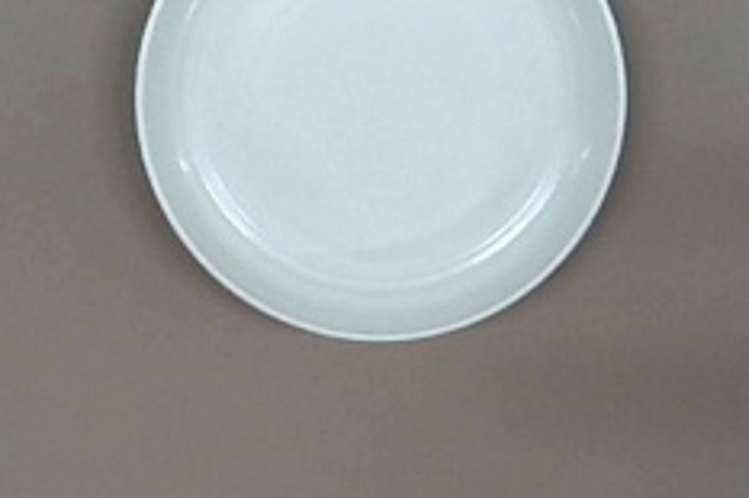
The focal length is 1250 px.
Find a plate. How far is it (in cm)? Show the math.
Location: (384, 53)
Edge pixels: (136, 97), (625, 97)
Size in pixels = 625 - 136 = 489 px
Real size ≈ 19.8 cm
Depth = focal length · real size / size in pixels = 1250 · 19.8 / 489 = 50.6 cm
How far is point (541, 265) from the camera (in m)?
0.529
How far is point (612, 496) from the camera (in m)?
0.582
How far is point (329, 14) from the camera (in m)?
0.511
